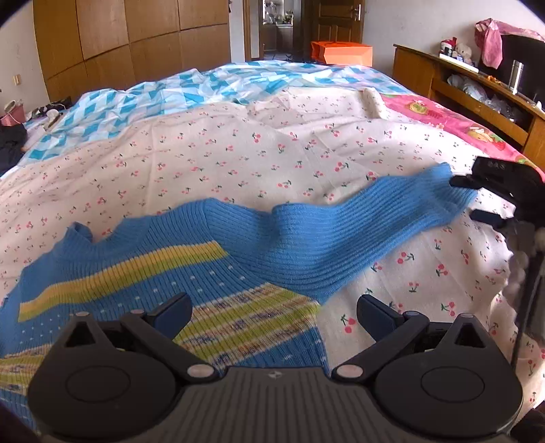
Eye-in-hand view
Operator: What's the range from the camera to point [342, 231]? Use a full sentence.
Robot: In camera coordinates, point [342, 231] has a depth of 9.9 in.
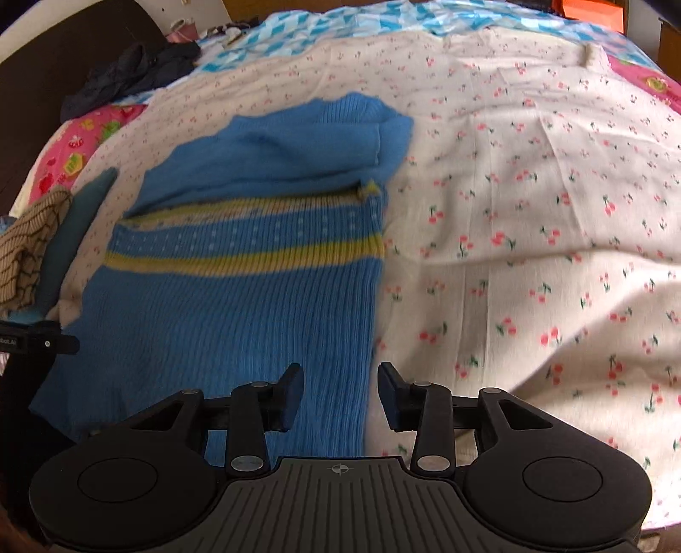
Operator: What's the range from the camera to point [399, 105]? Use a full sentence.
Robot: In camera coordinates, point [399, 105] has a depth of 12.8 in.
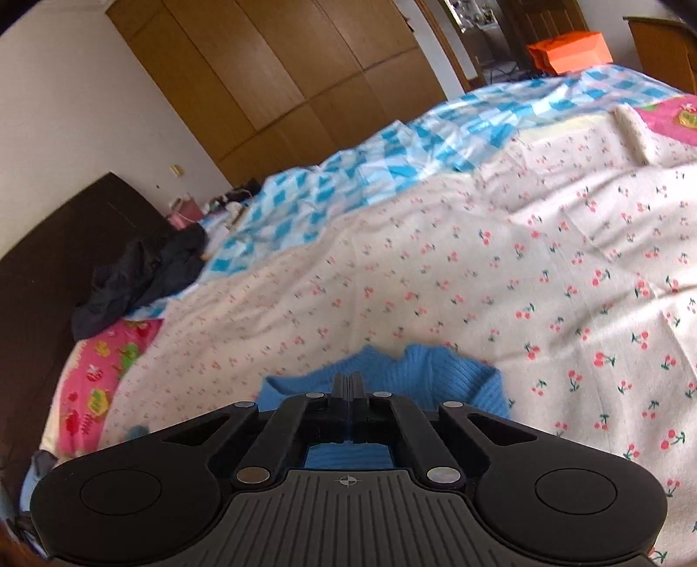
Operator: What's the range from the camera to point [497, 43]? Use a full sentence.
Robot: In camera coordinates, point [497, 43] has a depth of 119.3 in.
